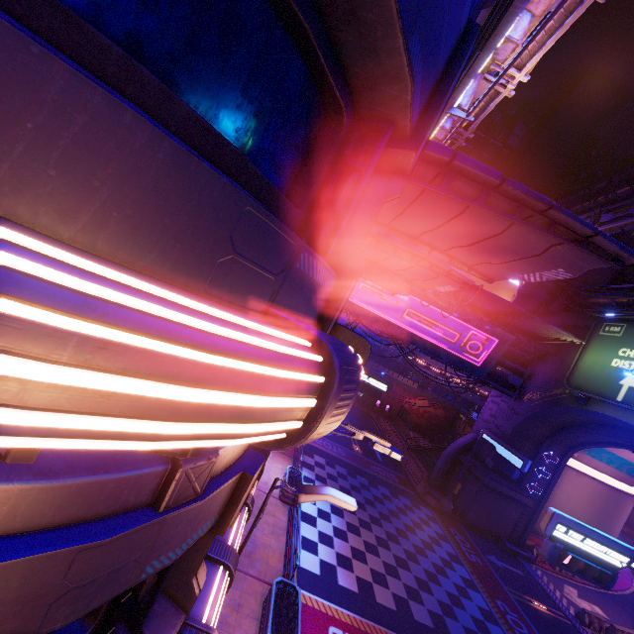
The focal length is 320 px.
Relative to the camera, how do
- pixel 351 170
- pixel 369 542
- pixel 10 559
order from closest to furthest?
pixel 10 559 < pixel 351 170 < pixel 369 542

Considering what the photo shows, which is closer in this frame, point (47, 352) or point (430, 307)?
point (47, 352)

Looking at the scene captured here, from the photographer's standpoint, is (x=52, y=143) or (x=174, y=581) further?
(x=174, y=581)

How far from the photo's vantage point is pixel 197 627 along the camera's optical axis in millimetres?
4465

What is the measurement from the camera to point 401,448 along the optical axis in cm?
3644

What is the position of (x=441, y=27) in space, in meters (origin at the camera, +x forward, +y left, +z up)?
(2.72, -1.07, 2.49)

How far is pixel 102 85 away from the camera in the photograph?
1326mm

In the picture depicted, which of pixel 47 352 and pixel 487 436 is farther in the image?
pixel 487 436

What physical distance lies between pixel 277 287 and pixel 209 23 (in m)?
1.76

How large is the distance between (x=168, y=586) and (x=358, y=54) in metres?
6.17

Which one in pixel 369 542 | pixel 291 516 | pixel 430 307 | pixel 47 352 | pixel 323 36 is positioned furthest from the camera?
pixel 430 307

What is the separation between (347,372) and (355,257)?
213 cm

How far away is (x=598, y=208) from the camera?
160ft

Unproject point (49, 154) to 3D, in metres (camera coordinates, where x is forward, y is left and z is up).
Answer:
(1.29, 1.09, 0.66)

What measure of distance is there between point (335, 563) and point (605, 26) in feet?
280

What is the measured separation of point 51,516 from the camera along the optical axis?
75.6 inches

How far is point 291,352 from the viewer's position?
69.2 inches

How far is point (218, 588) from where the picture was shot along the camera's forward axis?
17.6ft

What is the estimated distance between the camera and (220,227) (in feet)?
6.01

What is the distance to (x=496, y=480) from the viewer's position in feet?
83.0

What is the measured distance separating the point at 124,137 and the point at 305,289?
162cm

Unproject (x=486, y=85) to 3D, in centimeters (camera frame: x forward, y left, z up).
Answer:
(1605, -860, 1171)

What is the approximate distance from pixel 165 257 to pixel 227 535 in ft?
22.6
